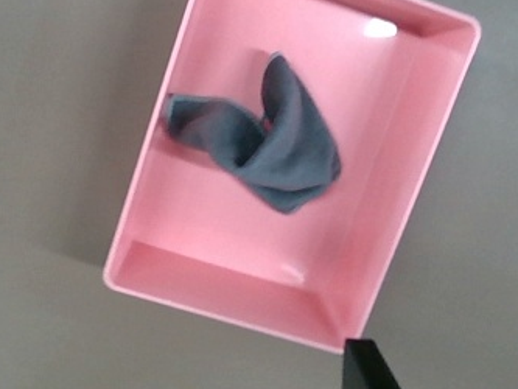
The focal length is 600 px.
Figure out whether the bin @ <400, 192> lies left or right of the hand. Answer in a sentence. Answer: In the photo, the bin @ <400, 192> is found to the right of the gripper.
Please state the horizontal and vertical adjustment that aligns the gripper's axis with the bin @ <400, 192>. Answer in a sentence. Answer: The in-plane displacement from the gripper axis to the bin @ <400, 192> amounts to 0.186 m to the right and 0.038 m down.
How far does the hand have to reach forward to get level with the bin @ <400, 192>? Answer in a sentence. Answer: Moving straight along its axis, the tool tip reaches the level of the bin @ <400, 192> after 0.381 m.
